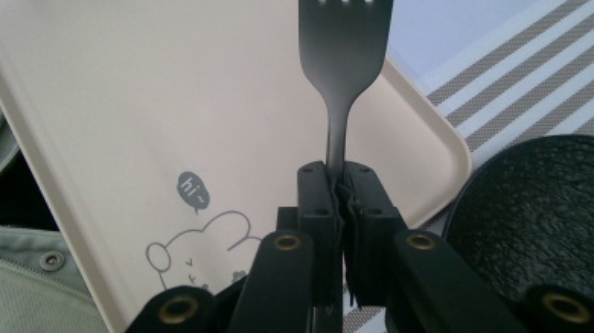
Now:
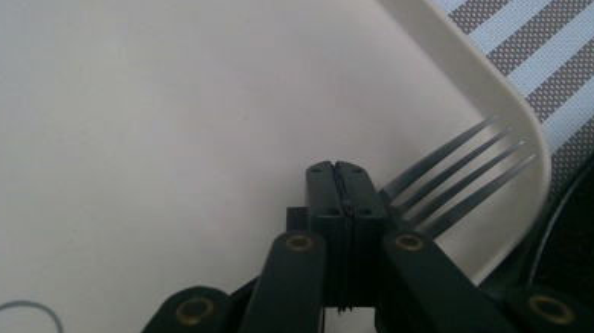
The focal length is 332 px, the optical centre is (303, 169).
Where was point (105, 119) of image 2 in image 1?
[267, 137]
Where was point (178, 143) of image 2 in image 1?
[299, 149]
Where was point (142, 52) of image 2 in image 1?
[283, 108]
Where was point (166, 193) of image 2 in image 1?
[293, 171]
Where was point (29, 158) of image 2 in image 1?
[234, 153]
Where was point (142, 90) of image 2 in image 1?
[283, 125]
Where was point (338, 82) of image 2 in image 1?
[373, 125]
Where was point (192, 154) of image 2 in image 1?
[305, 154]
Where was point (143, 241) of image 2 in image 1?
[283, 191]
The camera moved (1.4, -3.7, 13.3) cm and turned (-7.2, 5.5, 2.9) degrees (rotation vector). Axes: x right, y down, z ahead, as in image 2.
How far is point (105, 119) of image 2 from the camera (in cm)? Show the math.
Match in image 1: (267, 137)
Lens distortion: small
With the camera's turn undone = (267, 137) rotated by (7.2, -5.5, -2.9) degrees = (230, 96)
Disparity in x = 230 - 105 = 125 px
Pixels from centre = 230 - 303 = -73 px
Depth = (focal length * move right - pixels from centre * move ahead) / disparity = (332 * 1.4 - (-73) * 13.3) / 125 = (464.8 - (-970.9)) / 125 = 1435.7 / 125 = 11.5 cm
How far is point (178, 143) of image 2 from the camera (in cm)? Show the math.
Match in image 1: (299, 149)
Lens distortion: small
With the camera's turn undone = (299, 149) rotated by (7.2, -5.5, -2.9) degrees = (265, 107)
Disparity in x = 265 - 178 = 87 px
Pixels from centre = 265 - 303 = -38 px
Depth = (focal length * move right - pixels from centre * move ahead) / disparity = (332 * 1.4 - (-38) * 13.3) / 87 = (464.8 - (-505.4)) / 87 = 970.2 / 87 = 11.2 cm
